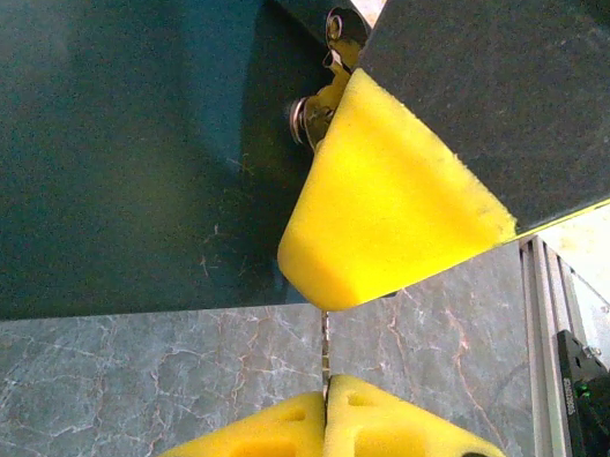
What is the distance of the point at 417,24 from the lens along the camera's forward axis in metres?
0.07

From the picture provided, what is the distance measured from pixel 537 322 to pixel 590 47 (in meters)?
0.47

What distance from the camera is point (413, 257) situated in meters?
0.07

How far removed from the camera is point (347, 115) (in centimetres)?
7.2

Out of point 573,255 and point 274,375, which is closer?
point 274,375

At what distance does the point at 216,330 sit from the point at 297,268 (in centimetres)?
15.2

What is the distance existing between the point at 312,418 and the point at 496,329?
0.37 metres

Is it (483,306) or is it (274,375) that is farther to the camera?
(483,306)

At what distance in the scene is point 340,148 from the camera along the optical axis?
73 mm

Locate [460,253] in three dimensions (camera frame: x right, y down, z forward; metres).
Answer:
(0.024, 0.004, 0.070)

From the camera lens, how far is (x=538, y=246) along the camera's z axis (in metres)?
0.63

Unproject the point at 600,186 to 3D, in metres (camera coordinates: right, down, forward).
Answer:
(0.043, -0.006, 0.064)

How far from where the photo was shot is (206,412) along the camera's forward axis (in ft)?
0.63

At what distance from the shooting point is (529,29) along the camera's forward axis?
0.225 feet

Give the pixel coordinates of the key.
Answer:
(326, 350)

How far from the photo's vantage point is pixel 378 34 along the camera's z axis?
0.238 ft

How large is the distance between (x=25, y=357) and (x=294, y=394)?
118mm

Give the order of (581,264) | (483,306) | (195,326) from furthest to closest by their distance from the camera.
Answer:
(581,264)
(483,306)
(195,326)
